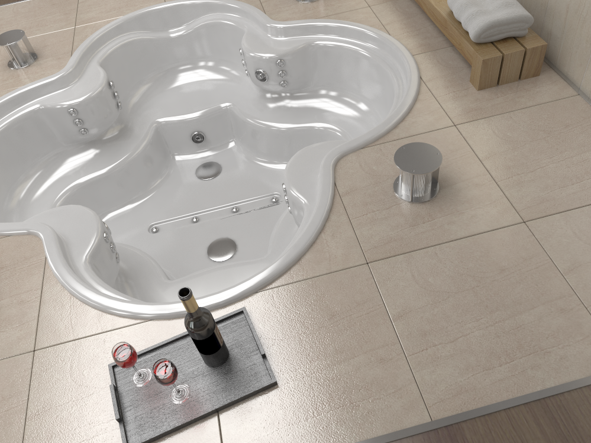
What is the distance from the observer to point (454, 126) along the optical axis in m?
1.93

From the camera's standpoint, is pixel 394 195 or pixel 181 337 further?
pixel 394 195

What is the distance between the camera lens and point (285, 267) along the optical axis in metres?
1.58

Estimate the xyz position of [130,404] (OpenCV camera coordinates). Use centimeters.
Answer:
(-43, 47, 136)

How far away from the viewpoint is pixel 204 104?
114 inches

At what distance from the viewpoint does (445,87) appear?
2.09 metres

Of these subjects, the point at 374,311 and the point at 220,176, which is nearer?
the point at 374,311

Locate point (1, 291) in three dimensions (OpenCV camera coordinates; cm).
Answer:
(-94, 22, 167)

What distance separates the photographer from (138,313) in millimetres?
1530

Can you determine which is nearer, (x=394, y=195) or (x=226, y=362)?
(x=226, y=362)

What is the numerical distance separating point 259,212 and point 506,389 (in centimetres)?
161

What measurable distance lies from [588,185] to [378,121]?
3.58 feet

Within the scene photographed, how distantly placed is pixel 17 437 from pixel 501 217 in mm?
1485

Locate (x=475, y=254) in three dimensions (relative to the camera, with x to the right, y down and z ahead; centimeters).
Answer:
(53, 10, 154)

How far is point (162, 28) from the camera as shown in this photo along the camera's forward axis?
2.92m

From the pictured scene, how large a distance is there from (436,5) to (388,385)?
5.51ft

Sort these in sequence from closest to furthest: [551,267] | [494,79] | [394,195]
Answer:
[551,267]
[394,195]
[494,79]

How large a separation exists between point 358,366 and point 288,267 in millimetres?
378

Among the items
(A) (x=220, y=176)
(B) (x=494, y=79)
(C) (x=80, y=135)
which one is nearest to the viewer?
(B) (x=494, y=79)

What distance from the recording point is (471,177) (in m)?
1.75

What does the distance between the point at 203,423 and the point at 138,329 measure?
1.18ft

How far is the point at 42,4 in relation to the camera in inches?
122

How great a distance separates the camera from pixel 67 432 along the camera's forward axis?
1.34m
